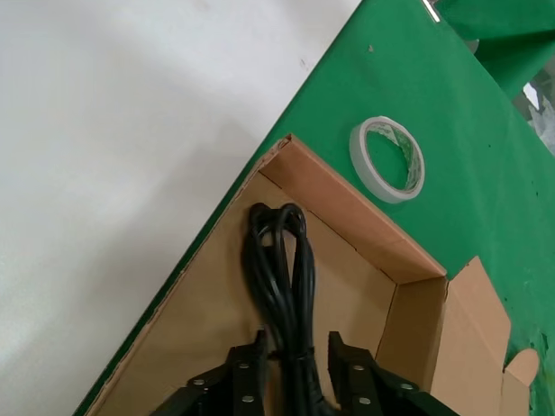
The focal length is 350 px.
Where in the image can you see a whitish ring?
(386, 158)

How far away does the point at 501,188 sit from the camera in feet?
1.602

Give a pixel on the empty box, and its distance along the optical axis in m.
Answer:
(350, 222), 0.286 m

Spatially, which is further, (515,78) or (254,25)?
(515,78)

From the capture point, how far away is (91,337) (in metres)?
0.190

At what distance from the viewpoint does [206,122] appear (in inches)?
10.49

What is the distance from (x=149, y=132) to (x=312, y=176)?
0.118 m

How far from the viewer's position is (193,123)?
0.260 m

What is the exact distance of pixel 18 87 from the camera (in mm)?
206

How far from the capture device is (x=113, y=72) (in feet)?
0.785

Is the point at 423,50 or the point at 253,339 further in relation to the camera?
the point at 423,50

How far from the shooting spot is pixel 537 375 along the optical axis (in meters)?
0.407

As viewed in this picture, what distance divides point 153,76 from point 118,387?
0.667 ft

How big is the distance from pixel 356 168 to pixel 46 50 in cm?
25.7

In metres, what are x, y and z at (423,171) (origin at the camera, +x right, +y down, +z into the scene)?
(0.155, -0.039, 0.374)

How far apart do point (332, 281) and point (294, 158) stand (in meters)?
0.106

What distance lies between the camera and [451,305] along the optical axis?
28.4 cm

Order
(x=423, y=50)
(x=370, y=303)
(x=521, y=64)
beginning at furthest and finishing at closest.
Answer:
1. (x=521, y=64)
2. (x=423, y=50)
3. (x=370, y=303)

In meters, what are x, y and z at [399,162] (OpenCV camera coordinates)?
(0.132, -0.049, 0.382)
